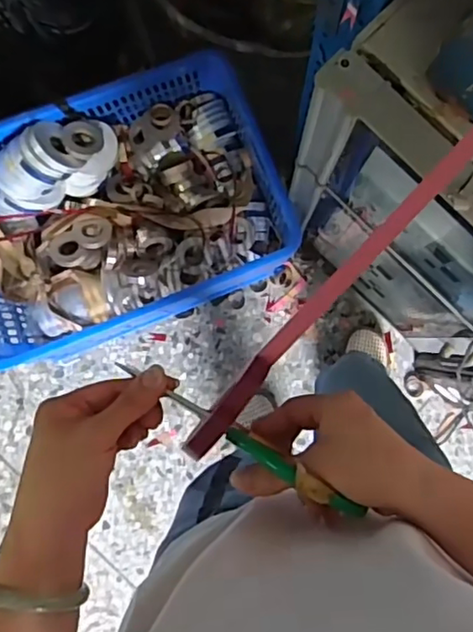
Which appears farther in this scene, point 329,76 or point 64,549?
point 329,76

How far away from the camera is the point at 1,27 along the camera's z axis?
124.6 centimetres

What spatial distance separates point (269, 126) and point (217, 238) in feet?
1.051

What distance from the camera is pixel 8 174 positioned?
1.112 m

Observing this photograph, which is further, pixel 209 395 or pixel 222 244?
pixel 209 395

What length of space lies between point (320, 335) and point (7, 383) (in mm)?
699

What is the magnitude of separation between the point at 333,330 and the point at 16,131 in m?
0.768

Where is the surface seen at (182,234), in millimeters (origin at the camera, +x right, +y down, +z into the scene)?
(-104, -166, 1212)

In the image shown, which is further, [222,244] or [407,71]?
[222,244]

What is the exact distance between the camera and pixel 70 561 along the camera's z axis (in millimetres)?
408

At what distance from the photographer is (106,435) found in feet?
1.354

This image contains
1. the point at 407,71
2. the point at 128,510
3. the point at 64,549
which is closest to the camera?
the point at 64,549

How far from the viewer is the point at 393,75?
56.8 centimetres

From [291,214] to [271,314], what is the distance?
33.2 centimetres

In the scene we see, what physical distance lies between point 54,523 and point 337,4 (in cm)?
56.9

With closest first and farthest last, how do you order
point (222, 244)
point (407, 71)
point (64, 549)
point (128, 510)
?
point (64, 549) → point (407, 71) → point (222, 244) → point (128, 510)

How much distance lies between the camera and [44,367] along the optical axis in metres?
1.372

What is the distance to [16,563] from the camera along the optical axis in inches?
15.15

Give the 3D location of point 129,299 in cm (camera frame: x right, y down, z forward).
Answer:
(-20.8, -3.6, 122.1)

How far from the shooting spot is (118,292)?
1230 mm

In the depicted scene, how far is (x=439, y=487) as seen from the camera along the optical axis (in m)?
0.380

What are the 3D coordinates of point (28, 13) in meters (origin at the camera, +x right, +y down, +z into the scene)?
(-0.382, -0.564, 1.124)

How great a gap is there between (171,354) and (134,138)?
480 mm
